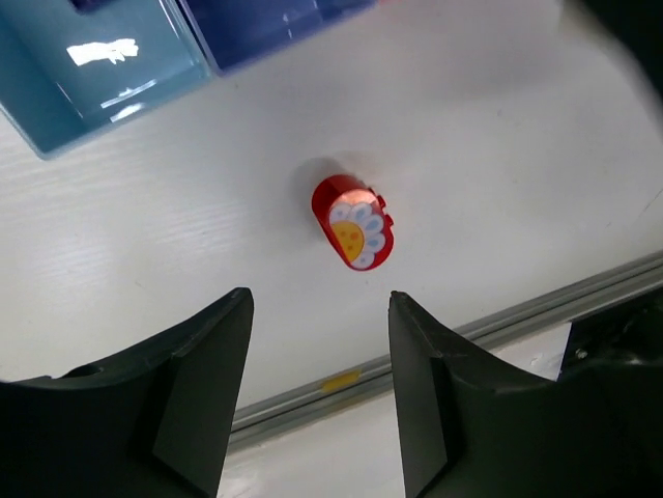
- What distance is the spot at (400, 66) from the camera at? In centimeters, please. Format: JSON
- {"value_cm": 25.7}
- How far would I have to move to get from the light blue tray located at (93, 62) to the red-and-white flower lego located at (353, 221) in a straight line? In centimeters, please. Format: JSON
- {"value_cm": 16.4}
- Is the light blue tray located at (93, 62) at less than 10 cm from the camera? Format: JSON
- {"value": false}
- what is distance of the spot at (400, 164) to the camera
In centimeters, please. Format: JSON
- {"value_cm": 28.9}
